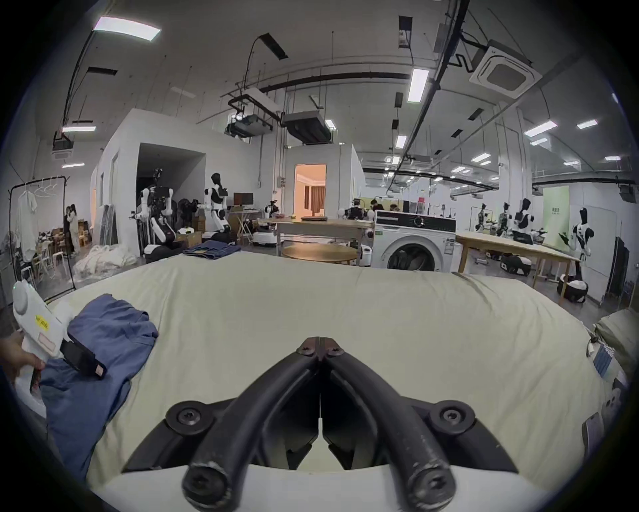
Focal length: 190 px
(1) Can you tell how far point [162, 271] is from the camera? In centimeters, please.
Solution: 62.4 centimeters
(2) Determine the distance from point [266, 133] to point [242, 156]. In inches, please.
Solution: 44.8 inches
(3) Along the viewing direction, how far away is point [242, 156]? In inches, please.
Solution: 204.5 inches
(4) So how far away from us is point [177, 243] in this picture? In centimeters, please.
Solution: 235.5 centimeters
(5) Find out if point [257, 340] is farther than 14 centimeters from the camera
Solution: yes
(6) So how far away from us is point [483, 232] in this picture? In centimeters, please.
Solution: 458.3 centimeters
